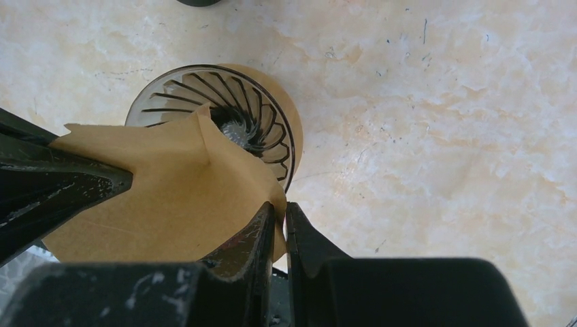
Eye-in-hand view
[request] what's the forward distance to the brown paper coffee filter seen at (203, 185) from the fingertips along the gripper's pointing direction
In centimetres, please. Return JSON.
[reply] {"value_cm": 1.8}
[request] Which side would I find the brown paper coffee filter seen at (203, 185) on relative to my fingers, left or right? Return JSON.
[reply] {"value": "left"}
